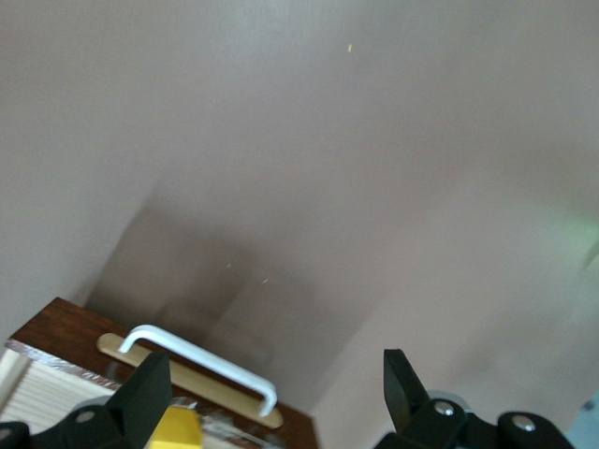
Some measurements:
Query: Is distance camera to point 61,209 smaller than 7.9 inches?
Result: no
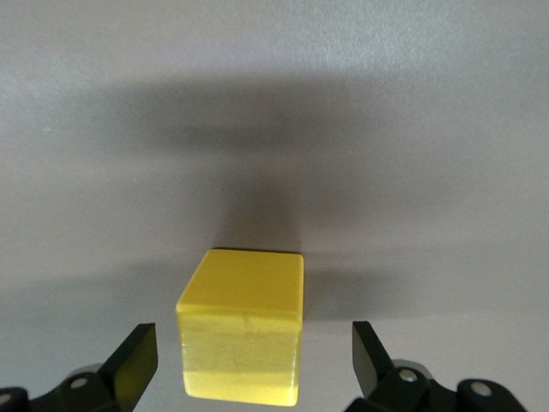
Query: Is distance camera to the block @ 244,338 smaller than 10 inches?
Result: yes
